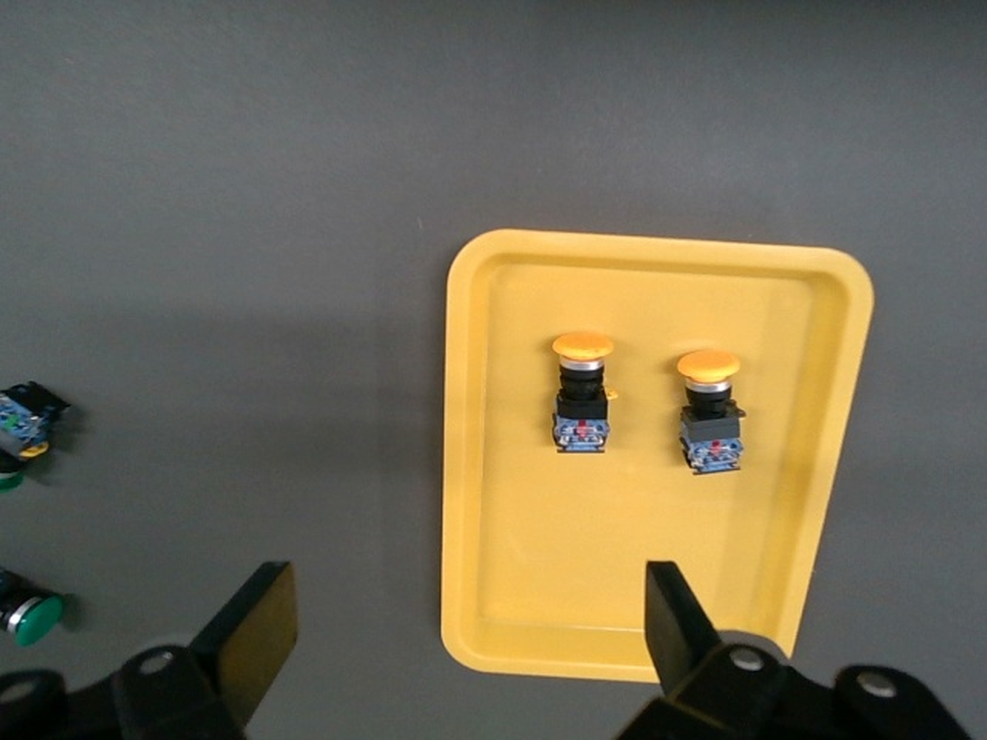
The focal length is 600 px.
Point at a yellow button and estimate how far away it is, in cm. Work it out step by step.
Pixel: (707, 366)
Opposite edges: (677, 366), (739, 366)
Span in the image = 739 - 677 = 62 px
Physical span: about 3.8 cm
Distance from the camera = focal length * physical span / span in the image = 600 * 3.8 / 62 = 36.8 cm
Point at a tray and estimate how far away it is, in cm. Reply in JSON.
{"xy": [549, 532], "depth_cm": 45.5}
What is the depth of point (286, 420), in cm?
44.0
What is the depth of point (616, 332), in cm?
40.9
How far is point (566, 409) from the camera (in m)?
0.393
